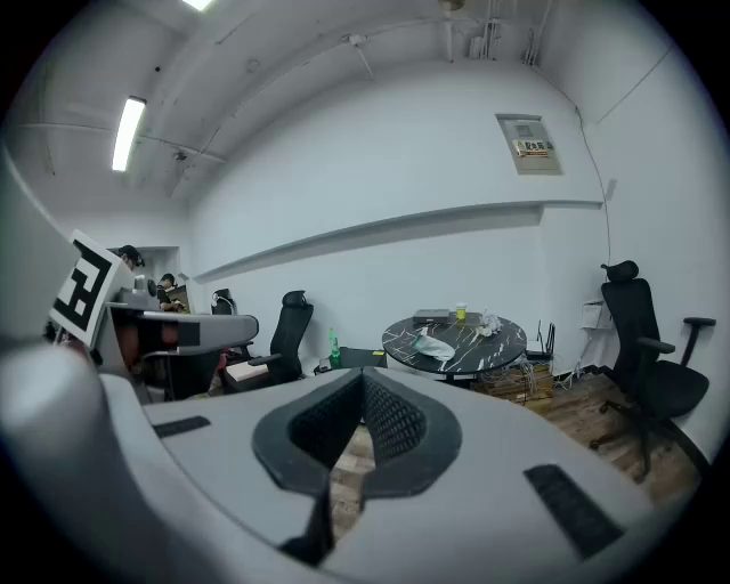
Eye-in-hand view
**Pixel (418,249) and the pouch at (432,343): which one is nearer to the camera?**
pouch at (432,343)

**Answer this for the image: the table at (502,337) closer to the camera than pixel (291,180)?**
Yes

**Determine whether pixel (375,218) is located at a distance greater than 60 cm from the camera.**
Yes

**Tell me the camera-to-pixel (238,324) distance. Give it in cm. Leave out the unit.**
13

